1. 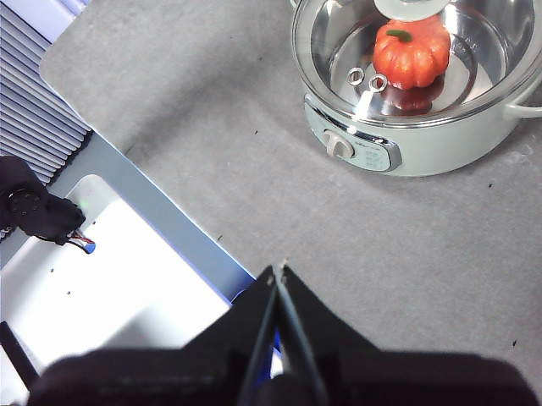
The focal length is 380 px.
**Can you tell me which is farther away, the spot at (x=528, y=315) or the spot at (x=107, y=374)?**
The spot at (x=528, y=315).

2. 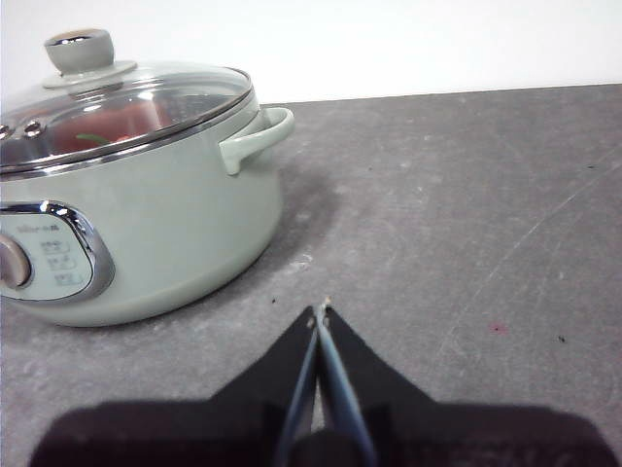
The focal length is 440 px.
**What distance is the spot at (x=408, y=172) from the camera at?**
Approx. 0.495 m.

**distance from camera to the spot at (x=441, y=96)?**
Approx. 0.711 m.

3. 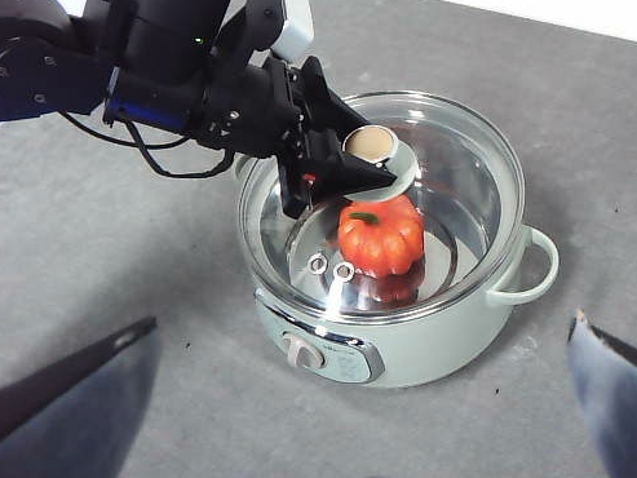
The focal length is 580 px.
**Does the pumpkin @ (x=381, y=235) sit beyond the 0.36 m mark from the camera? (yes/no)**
Yes.

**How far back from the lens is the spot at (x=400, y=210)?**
Approx. 0.508 m.

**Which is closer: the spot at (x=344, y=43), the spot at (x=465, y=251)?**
The spot at (x=465, y=251).

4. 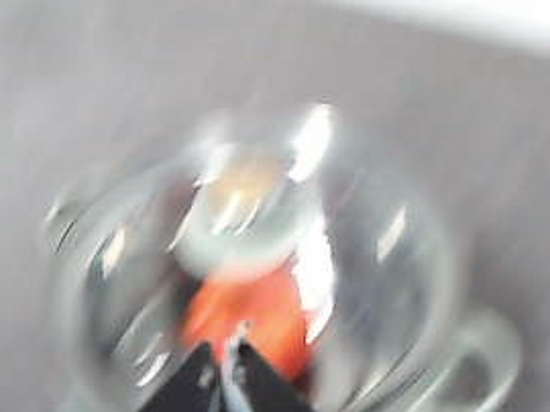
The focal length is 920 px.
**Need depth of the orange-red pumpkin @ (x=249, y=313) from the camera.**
Approx. 0.537 m.

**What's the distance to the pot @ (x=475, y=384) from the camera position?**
Approx. 0.499 m.

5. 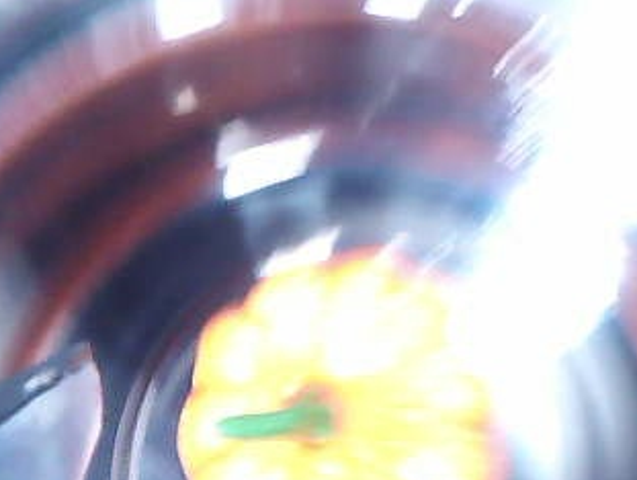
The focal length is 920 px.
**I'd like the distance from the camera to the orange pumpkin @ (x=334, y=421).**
Approx. 0.206 m.

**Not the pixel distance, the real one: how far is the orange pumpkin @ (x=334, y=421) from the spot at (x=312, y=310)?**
Approx. 0.025 m.

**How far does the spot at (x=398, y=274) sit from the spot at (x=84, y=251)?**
Approx. 0.106 m.

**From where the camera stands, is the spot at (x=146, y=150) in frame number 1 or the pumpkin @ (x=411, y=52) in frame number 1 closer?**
The pumpkin @ (x=411, y=52) in frame number 1.

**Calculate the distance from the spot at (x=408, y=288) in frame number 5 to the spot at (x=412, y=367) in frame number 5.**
Approx. 0.019 m.

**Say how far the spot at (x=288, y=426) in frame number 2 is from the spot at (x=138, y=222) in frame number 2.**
Approx. 0.232 m.

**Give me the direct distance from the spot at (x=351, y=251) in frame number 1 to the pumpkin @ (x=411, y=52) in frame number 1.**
Approx. 0.224 m.

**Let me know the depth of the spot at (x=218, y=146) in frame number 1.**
Approx. 0.552 m.

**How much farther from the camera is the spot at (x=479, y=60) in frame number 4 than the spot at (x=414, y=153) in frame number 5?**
0.574 m.

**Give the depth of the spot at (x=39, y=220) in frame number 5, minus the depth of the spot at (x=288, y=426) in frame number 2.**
0.191 m.

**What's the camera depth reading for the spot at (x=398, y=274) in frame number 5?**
Approx. 0.216 m.

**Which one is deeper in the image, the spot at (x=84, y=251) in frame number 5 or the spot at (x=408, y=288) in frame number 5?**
The spot at (x=84, y=251) in frame number 5.

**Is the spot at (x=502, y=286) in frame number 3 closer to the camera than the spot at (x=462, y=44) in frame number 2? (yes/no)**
Yes.

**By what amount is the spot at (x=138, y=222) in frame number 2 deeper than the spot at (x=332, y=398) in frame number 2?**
Approx. 0.179 m.

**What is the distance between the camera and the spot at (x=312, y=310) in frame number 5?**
Approx. 0.211 m.

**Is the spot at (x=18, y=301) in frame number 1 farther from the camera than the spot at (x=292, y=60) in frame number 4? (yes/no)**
No.

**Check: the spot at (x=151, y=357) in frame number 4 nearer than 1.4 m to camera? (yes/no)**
Yes.

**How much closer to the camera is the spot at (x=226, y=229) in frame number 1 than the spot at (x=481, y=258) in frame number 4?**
0.191 m.

